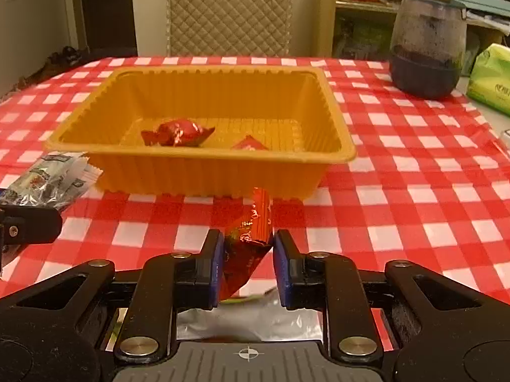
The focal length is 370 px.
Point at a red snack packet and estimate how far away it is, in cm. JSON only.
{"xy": [247, 241], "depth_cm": 13.2}
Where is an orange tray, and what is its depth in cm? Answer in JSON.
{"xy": [288, 109], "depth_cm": 47.8}
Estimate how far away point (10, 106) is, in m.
0.54
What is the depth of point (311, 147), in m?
0.40
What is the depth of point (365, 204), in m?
0.34
